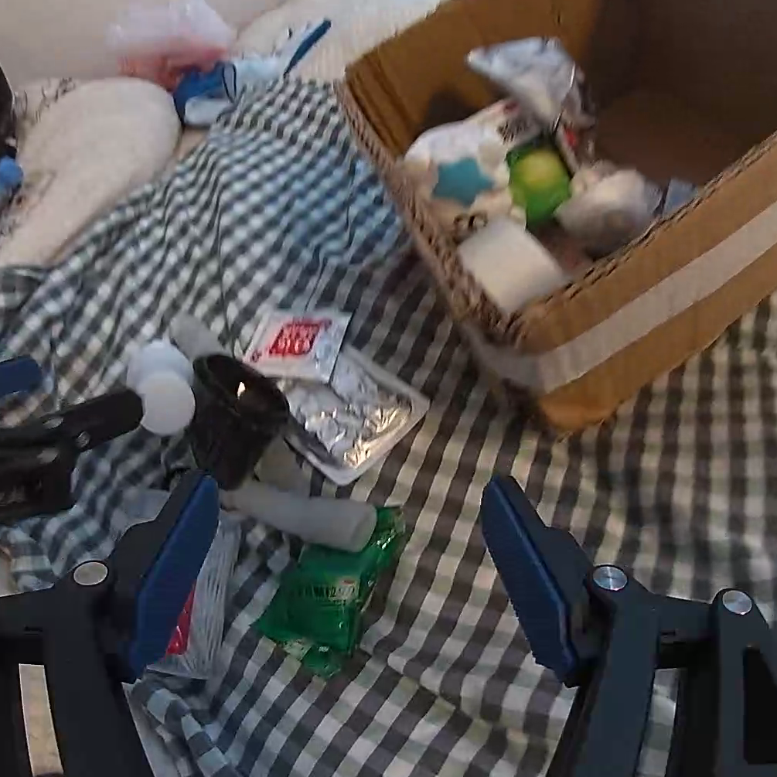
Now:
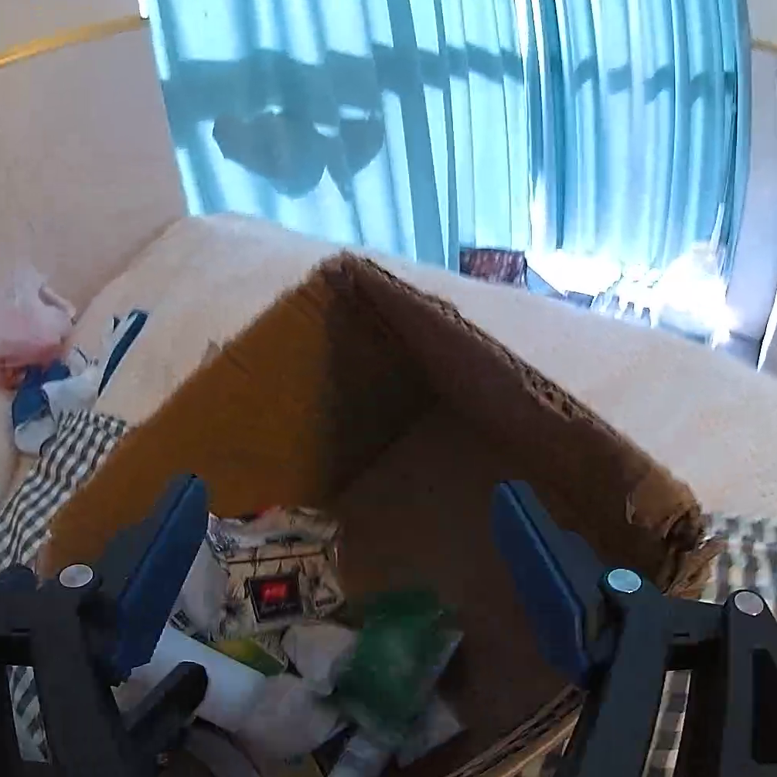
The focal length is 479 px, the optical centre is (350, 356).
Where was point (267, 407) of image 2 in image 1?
[551, 21]
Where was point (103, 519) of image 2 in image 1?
[397, 76]
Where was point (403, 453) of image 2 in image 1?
[627, 103]
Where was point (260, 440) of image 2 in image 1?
hidden
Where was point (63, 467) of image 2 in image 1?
[261, 116]
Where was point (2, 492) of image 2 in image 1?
[171, 154]
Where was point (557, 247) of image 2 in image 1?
hidden
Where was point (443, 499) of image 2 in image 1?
[666, 131]
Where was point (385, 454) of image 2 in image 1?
[611, 102]
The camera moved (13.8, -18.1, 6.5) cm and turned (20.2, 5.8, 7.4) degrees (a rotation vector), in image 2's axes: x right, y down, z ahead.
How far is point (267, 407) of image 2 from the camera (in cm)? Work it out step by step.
Same point in image 1: (551, 21)
Lens distortion: too large to triangulate
Estimated depth: about 28.0 cm
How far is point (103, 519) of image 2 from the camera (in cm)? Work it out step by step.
Same point in image 1: (397, 76)
Lens distortion: too large to triangulate
Estimated depth: about 25.9 cm
